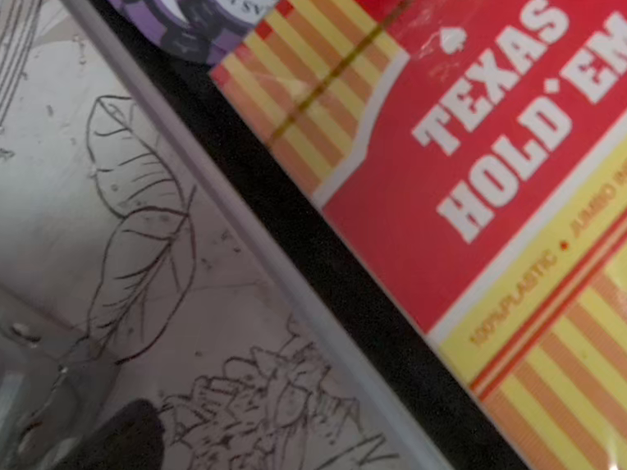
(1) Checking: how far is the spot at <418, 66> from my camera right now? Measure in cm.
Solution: 8.6 centimeters
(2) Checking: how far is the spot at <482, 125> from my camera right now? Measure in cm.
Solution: 8.0 centimeters
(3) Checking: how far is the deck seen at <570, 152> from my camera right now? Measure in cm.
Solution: 7.4 centimeters
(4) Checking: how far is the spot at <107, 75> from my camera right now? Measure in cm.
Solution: 15.7 centimeters
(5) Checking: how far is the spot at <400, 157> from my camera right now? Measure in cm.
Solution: 8.5 centimeters
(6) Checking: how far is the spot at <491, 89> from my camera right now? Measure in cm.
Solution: 8.0 centimeters
